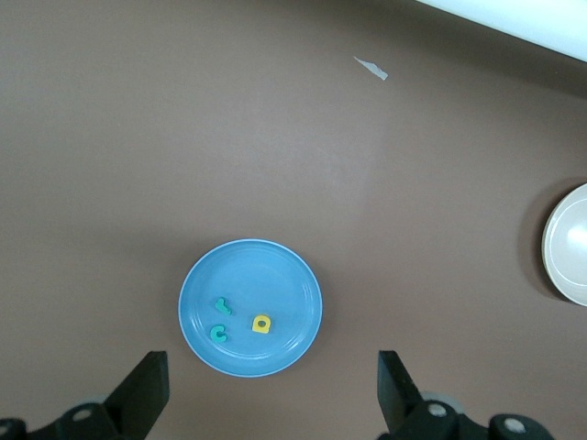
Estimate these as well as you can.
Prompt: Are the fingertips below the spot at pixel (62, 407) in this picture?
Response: nope

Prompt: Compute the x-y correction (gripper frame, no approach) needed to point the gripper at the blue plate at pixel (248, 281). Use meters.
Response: left by 0.059; down by 0.050

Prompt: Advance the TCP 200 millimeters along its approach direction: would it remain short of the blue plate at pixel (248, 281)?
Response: yep

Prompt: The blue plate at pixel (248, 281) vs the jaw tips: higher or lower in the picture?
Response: higher

